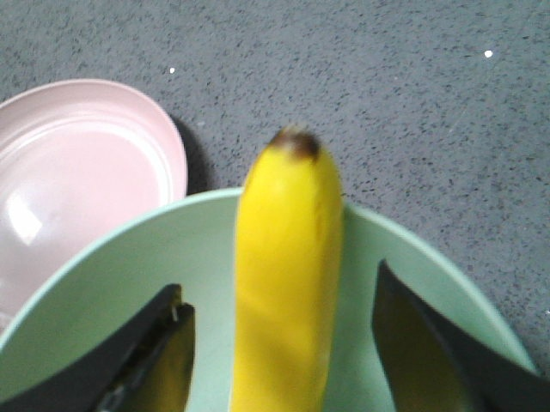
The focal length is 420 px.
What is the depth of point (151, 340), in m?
0.09
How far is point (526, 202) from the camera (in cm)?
26.0
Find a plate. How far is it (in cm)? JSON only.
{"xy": [78, 164], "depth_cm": 31.1}
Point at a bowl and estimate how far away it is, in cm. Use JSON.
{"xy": [104, 284], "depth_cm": 18.6}
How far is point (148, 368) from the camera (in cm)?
8.5
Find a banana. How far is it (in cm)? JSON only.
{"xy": [288, 258], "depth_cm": 13.9}
